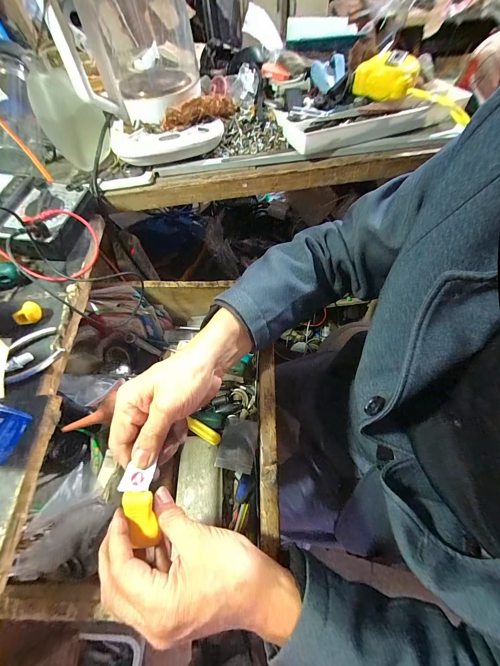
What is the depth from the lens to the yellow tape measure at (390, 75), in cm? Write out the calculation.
Edges: (352, 76), (419, 75)
Physical size across the line of sight ≈ 9.8 cm
Size in the image = √((419 − 352)² + (76 − 75)²) = 67 px
Focal length ≈ 280 px
Distance from the camera = focal length × physical size ÷ size in the image = 280 × 9.8 ÷ 67 = 41.0 cm
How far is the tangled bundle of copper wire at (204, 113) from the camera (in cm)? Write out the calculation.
Edges: (162, 121), (236, 105)
Physical size across the line of sight ≈ 11.5 cm
Size in the image = √((236 − 162)² + (121 − 105)²) = 76 px
Distance from the camera = focal length × physical size ÷ size in the image = 280 × 11.5 ÷ 76 = 42.4 cm
